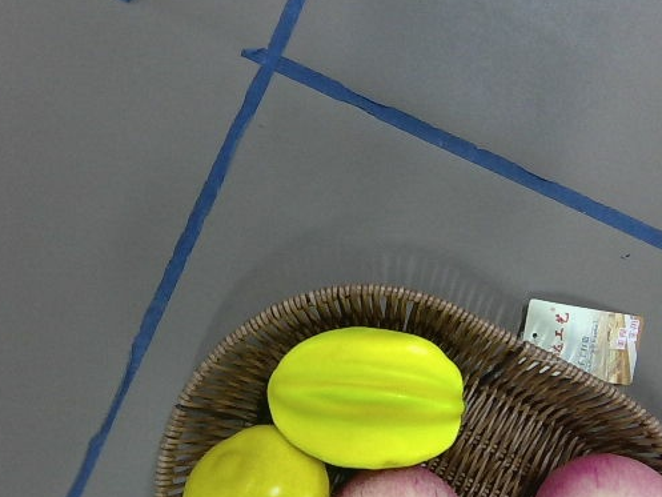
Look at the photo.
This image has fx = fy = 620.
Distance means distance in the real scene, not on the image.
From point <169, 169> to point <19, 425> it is seven inches.
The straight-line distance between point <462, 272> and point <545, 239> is two inches.
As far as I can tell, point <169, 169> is fifteen inches from the camera.
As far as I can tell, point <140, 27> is fifteen inches from the camera.
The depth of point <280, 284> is fifteen inches.
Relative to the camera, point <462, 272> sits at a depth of fifteen inches.
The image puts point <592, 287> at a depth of fourteen inches.
